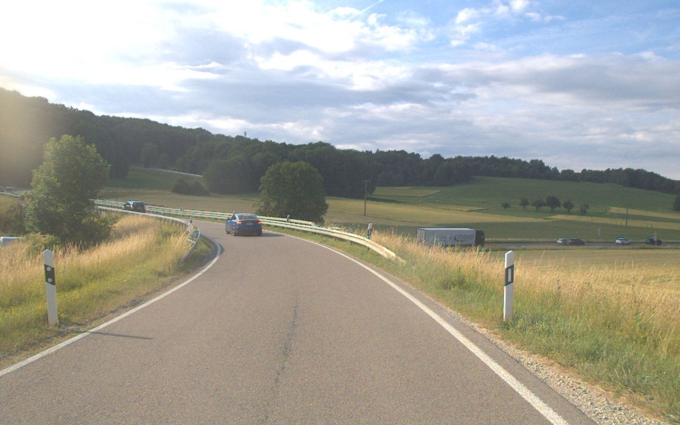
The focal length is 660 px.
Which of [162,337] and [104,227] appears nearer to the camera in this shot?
[162,337]

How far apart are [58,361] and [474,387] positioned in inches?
177

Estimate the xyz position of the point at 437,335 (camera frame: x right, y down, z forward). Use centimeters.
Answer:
(125, 151, 850)

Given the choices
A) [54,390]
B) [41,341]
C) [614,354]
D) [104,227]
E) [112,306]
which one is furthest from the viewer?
[104,227]

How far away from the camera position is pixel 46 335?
8.80 metres

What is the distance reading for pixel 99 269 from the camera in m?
17.5

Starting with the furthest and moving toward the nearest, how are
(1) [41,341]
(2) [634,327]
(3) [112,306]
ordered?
(3) [112,306], (2) [634,327], (1) [41,341]

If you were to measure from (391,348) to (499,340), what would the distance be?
153cm

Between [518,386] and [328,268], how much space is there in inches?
541

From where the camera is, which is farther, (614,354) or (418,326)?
(418,326)

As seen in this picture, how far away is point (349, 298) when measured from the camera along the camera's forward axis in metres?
12.5

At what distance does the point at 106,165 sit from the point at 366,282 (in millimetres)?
34328

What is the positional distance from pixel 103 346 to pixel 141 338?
0.62 metres

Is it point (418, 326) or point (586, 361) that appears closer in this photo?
point (586, 361)

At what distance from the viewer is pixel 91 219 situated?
4419 cm

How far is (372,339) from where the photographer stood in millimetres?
8247

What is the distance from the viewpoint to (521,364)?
687 cm

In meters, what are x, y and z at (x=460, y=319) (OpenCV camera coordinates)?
(1.79, 1.51, 9.81)

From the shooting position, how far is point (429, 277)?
14.8 m

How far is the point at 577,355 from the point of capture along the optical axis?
23.2 feet

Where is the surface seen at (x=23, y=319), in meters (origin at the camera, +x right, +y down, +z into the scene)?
(-4.40, 1.42, 9.15)

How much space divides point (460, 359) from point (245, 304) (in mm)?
5521

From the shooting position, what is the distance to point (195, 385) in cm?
610
